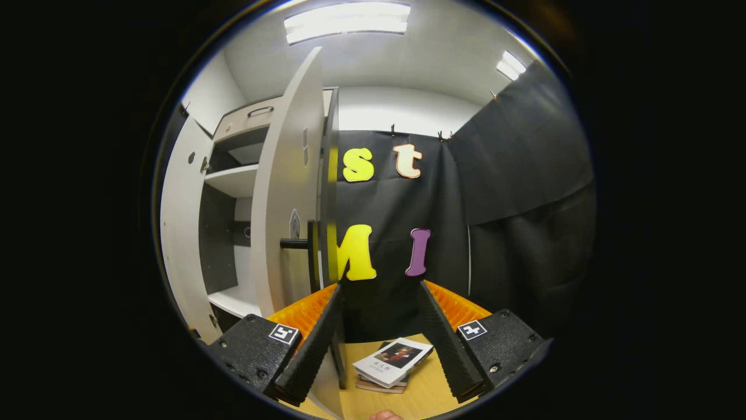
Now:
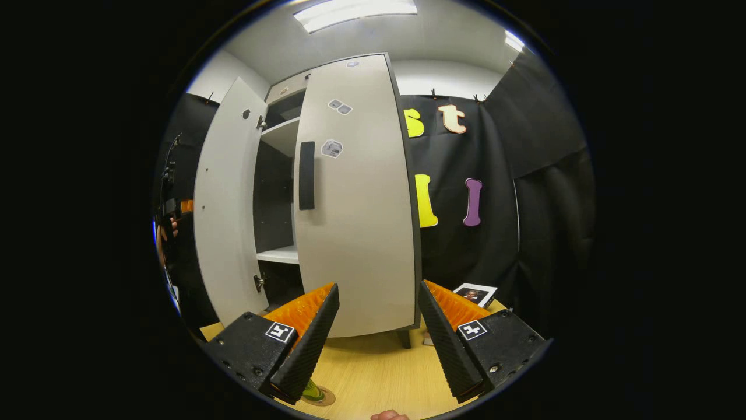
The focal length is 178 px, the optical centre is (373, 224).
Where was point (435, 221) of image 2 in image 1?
[372, 274]
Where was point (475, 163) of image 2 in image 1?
[425, 210]
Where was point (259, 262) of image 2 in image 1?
[209, 302]
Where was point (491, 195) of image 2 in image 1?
[440, 245]
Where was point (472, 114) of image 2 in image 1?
[432, 155]
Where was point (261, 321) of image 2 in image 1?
on the gripper
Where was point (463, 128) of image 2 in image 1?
[417, 172]
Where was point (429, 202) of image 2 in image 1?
[368, 254]
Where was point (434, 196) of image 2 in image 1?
[374, 248]
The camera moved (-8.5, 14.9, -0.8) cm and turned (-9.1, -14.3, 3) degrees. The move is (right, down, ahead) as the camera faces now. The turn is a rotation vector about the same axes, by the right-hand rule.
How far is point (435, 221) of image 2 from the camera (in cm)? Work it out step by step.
Match in image 1: (372, 274)
Lens distortion: too large to triangulate
Depth by eye ≈ 82.7 cm
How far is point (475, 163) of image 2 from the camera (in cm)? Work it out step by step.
Match in image 1: (425, 210)
Lens distortion: too large to triangulate
Depth by eye ≈ 78.5 cm
